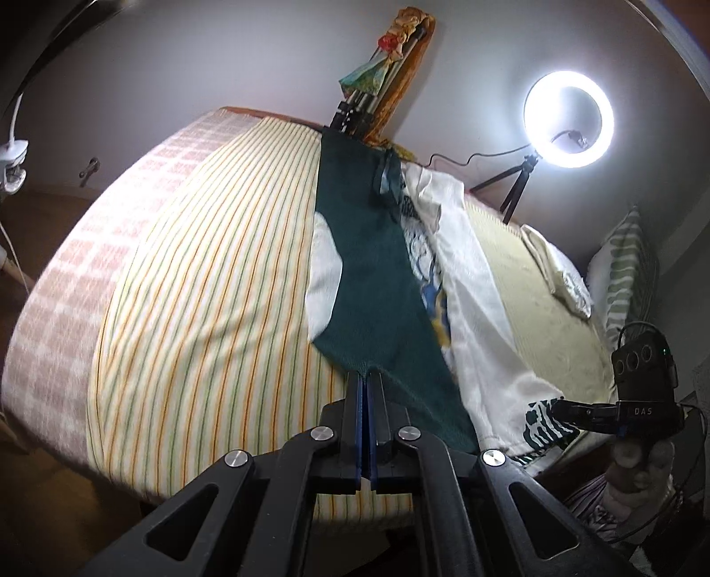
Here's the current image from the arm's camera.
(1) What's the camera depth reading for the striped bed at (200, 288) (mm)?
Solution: The striped bed at (200, 288) sits about 180 mm away.
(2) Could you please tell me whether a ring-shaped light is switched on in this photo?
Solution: Yes, it is on.
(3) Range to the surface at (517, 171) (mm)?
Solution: Around 544 mm.
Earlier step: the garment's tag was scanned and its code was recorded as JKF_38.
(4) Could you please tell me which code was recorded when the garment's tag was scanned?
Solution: JKF_38
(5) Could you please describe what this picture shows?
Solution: A black two-jawed gripper reaches toward dark green and white fabric laid out on a surface with striped and checked coverings, while another device is held at the right and a lit lamp stands at the back.
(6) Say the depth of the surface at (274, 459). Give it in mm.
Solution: I'd estimate 67 mm.
